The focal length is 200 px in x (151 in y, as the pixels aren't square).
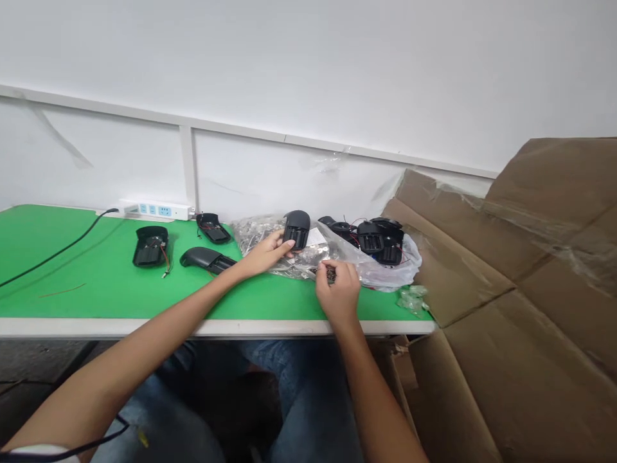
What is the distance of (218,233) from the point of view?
0.512 m

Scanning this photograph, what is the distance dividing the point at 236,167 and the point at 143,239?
12.85 inches

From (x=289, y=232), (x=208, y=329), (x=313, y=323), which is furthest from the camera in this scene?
(x=289, y=232)

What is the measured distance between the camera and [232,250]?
20.19 inches

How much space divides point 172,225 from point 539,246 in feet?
2.391

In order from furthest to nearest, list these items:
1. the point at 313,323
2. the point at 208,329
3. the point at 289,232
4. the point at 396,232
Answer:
the point at 396,232 > the point at 289,232 > the point at 313,323 > the point at 208,329

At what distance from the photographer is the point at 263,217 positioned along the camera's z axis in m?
0.528

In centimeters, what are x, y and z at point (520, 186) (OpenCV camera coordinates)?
(27.9, -8.0, 30.1)

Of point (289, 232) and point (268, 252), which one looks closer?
point (268, 252)

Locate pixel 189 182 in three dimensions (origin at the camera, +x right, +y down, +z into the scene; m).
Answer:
(-0.325, -0.176, 0.516)

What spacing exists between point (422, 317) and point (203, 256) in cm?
49.4

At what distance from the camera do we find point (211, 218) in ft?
1.818

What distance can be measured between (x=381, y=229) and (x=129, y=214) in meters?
0.706

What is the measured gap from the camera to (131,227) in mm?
482

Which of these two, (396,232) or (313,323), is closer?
(313,323)

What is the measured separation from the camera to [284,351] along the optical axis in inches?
20.84

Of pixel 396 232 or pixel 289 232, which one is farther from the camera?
pixel 396 232

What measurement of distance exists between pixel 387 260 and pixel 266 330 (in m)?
0.326

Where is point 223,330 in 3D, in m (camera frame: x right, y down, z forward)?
(-0.141, 0.215, 0.319)

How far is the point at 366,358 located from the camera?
0.325 meters

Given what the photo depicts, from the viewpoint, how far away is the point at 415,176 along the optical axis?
21.92 inches

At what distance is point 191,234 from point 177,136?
1.022ft

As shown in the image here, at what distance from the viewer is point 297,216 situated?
0.465 metres
